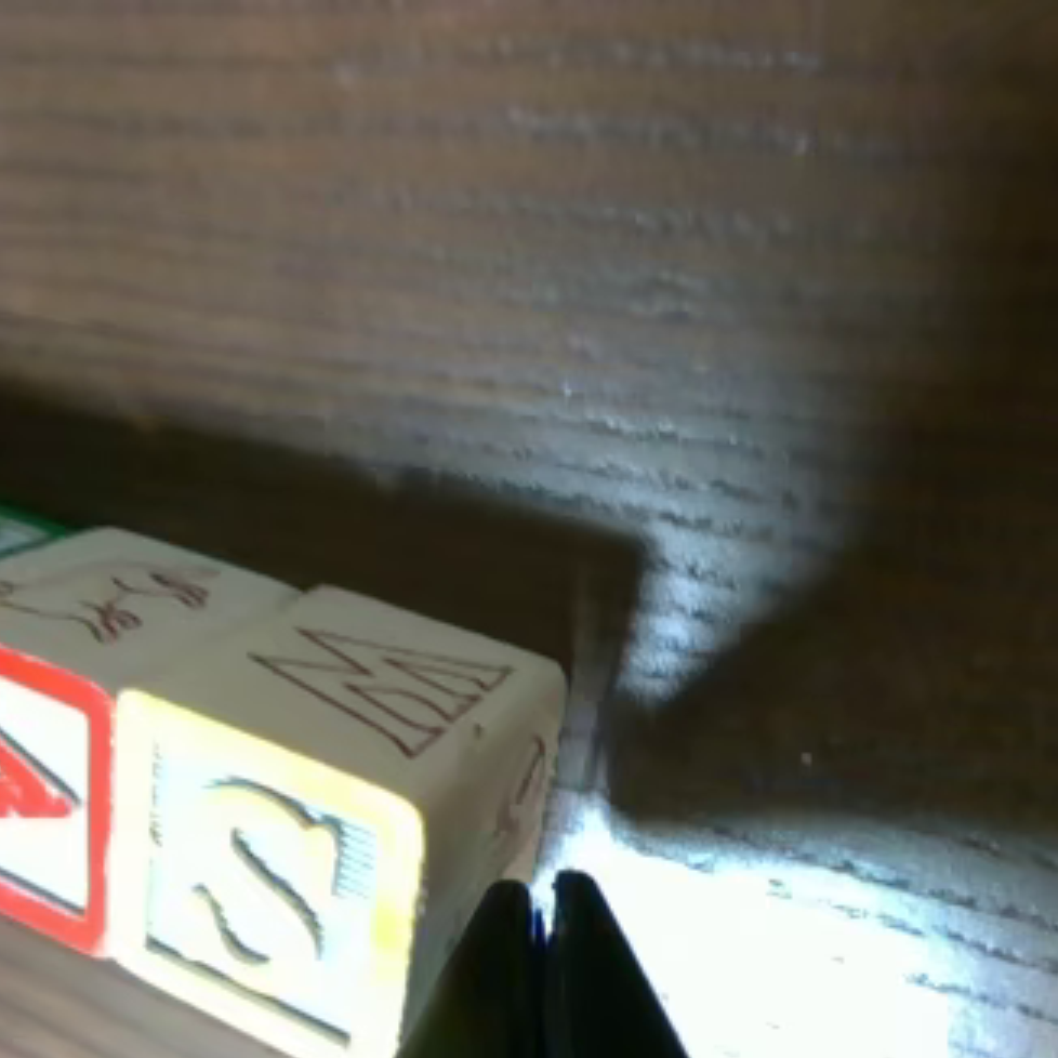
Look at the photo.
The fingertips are 1.8cm off the table.
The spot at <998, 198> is 0.0cm above the table.
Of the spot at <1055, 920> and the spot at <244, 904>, the spot at <244, 904> is higher.
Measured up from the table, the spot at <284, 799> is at 2.9cm.
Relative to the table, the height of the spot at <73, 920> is 3.1cm.
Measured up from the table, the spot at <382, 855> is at 3.0cm.
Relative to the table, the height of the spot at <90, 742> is 3.0cm.
